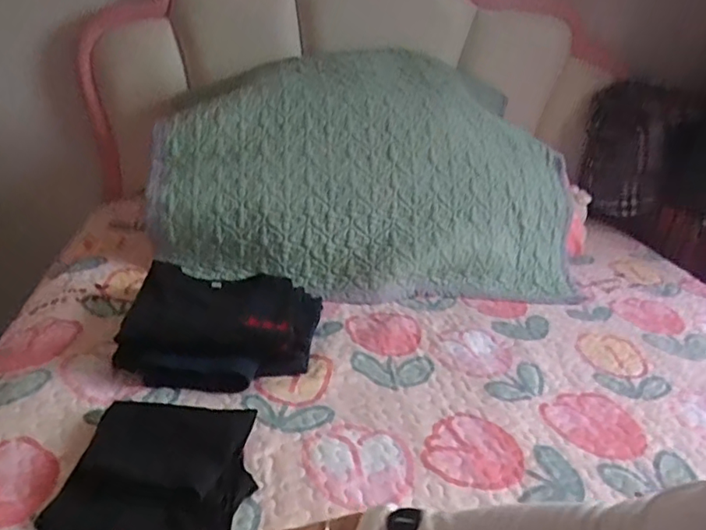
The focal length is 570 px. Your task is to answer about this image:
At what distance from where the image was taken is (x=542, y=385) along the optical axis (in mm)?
915

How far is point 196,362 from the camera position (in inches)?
31.57

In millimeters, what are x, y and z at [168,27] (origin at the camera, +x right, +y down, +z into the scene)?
(-443, -571, 1359)

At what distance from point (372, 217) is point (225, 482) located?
24.69 inches

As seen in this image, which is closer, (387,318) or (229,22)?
(387,318)

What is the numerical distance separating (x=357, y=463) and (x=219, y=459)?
17.2 centimetres

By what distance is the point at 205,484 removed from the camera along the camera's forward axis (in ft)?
2.054

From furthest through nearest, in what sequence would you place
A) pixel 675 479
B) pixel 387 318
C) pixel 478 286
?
1. pixel 478 286
2. pixel 387 318
3. pixel 675 479

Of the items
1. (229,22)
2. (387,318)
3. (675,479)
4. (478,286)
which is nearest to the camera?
(675,479)

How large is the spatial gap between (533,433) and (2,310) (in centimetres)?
142.5

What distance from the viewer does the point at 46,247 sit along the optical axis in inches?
61.47

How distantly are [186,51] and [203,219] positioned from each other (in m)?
0.547

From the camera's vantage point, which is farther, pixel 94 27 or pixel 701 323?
pixel 94 27

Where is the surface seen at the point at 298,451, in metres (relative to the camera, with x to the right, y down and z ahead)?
(-0.069, 0.239, 0.724)

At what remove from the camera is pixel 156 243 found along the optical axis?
3.635 feet

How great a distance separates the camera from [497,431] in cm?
79.6

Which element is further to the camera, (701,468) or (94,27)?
(94,27)

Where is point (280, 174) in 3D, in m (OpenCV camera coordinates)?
(-0.141, -0.178, 1.106)

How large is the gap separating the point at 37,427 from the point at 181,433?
0.189 m

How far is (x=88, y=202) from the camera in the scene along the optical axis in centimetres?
155.6

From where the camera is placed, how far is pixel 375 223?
113.3cm

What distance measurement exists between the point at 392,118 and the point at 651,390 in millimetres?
699

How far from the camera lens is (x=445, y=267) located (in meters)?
1.154
